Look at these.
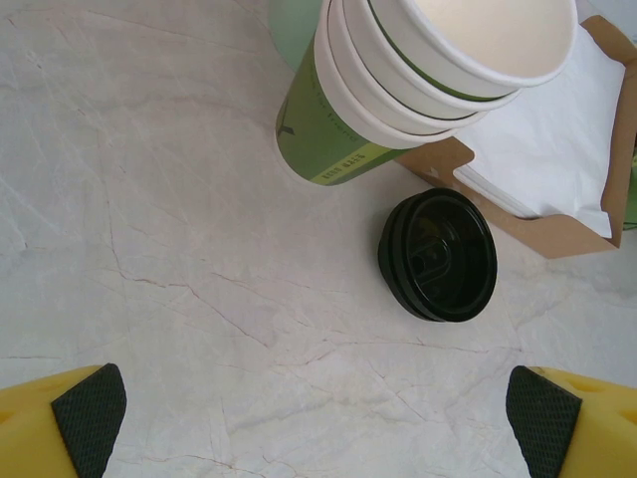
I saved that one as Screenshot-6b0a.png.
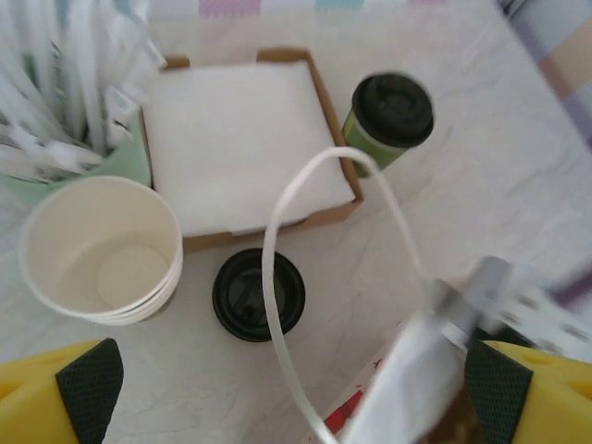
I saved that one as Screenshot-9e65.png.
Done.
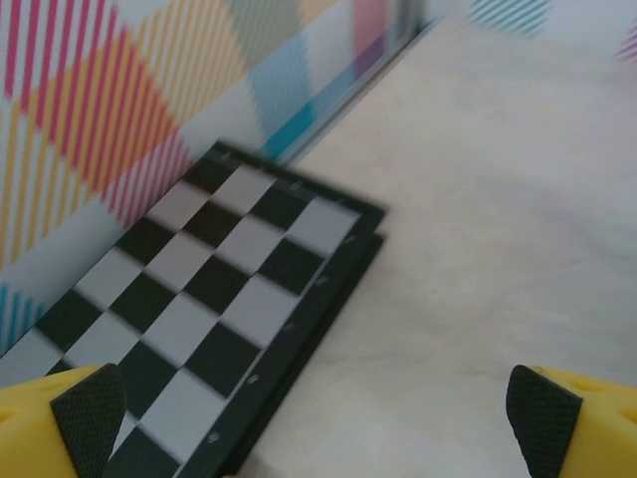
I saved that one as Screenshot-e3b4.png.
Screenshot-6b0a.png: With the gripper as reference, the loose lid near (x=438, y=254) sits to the right.
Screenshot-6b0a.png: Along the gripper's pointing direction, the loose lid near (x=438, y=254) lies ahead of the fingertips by 18 centimeters.
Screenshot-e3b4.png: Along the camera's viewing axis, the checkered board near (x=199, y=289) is 28 centimeters out.
